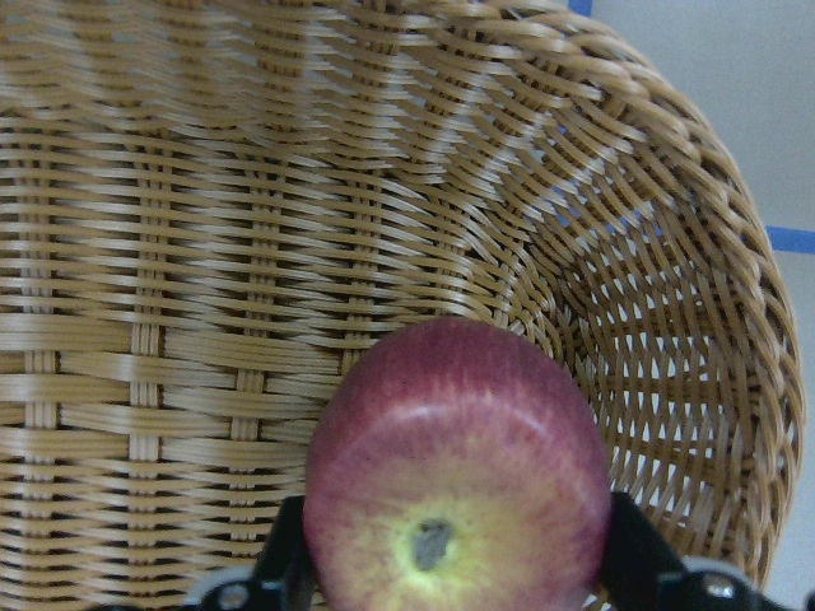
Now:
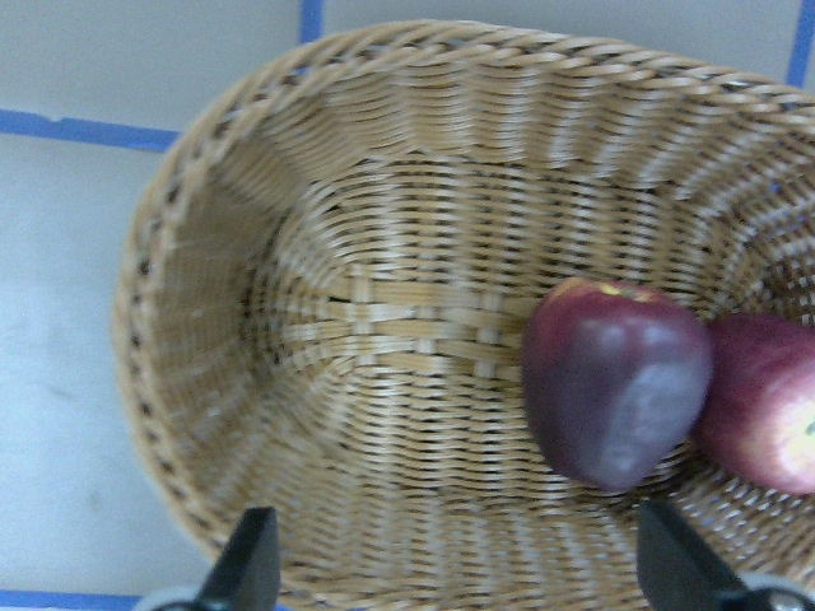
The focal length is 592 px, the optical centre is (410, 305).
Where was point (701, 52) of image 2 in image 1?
out of view
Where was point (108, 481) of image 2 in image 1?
out of view
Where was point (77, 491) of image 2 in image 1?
out of view
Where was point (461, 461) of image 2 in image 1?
out of view
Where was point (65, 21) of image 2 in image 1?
out of view
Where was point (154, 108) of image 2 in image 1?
out of view
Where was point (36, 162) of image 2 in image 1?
out of view
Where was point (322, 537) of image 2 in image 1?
out of view
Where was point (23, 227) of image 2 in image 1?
out of view
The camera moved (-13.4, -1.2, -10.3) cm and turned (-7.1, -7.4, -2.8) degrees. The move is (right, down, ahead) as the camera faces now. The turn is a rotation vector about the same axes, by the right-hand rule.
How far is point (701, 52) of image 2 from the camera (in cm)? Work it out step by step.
Same point in image 1: out of view, so can't triangulate
Depth by eye ≈ 29.1 cm
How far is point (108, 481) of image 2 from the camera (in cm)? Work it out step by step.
Same point in image 1: out of view, so can't triangulate
Depth by eye ≈ 30.7 cm
